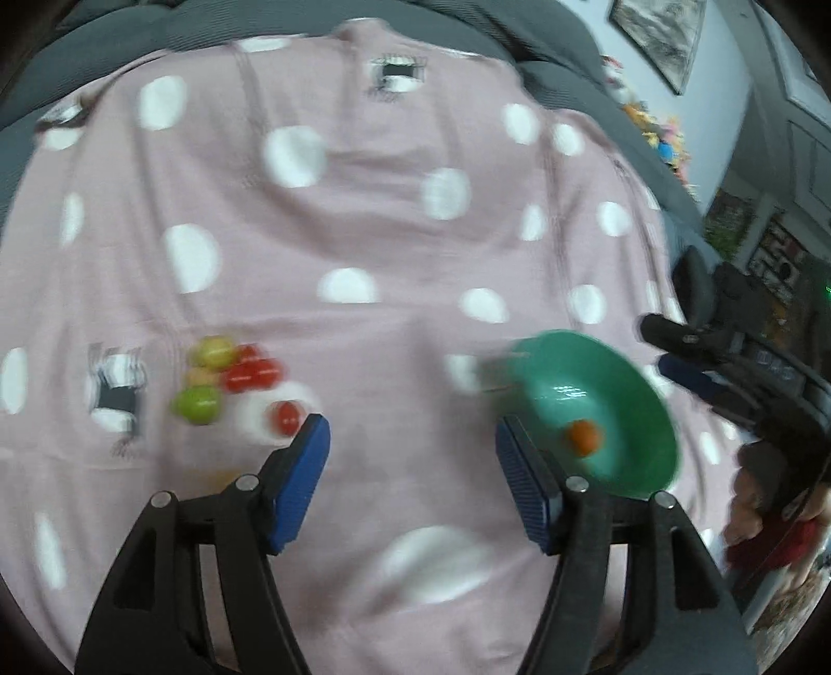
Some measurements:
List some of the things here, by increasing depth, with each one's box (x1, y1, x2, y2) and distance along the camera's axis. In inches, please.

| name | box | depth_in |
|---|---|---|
| green fruit | [172, 385, 221, 425] | 8.3 |
| small red tomato | [267, 401, 305, 437] | 9.2 |
| small red tomato | [222, 363, 253, 394] | 9.9 |
| green fruit | [193, 335, 238, 371] | 10.0 |
| small red tomato | [250, 359, 285, 390] | 10.3 |
| small red tomato | [237, 344, 263, 363] | 10.6 |
| orange ball | [567, 419, 604, 457] | 10.8 |
| green plastic bowl | [507, 331, 679, 499] | 14.0 |

